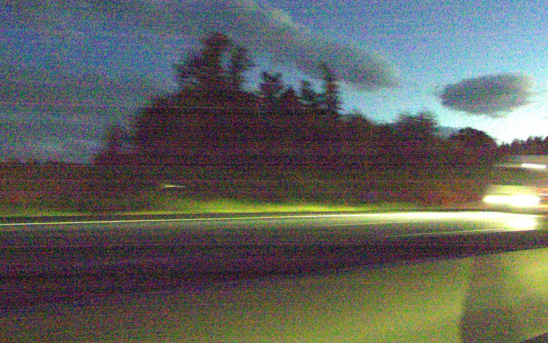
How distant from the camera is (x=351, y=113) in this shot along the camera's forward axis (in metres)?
67.6

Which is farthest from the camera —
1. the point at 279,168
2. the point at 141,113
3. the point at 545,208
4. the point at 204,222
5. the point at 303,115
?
the point at 303,115

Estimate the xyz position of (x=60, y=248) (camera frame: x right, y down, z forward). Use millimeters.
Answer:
(-5021, 1754, 8970)

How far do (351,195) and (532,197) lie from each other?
13.0 m

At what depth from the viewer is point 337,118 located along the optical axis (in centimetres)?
5864

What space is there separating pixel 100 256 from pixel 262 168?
29.4 meters

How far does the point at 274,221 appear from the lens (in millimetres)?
16491

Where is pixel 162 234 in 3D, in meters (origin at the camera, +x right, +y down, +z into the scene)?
(-3.47, 1.87, 11.73)

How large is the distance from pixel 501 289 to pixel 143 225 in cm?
1255

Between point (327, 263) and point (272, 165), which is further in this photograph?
point (272, 165)

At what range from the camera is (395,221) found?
58.9 ft

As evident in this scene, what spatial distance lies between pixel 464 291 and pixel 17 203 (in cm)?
2309

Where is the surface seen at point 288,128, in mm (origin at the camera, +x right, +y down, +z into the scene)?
(1988, -5683, 51439)

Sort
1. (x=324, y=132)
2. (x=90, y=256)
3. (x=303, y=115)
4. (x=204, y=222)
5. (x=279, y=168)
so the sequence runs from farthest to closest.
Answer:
(x=303, y=115)
(x=324, y=132)
(x=279, y=168)
(x=204, y=222)
(x=90, y=256)

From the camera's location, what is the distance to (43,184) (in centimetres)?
2315

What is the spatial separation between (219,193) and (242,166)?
10.1 m

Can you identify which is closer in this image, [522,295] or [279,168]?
[522,295]

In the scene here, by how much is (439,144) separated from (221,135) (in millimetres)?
39454

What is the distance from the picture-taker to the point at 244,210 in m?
22.5

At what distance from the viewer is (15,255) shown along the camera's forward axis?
26.5 feet

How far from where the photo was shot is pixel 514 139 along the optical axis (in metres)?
76.7

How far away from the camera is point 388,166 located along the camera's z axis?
162ft

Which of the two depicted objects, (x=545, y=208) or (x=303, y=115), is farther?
(x=303, y=115)
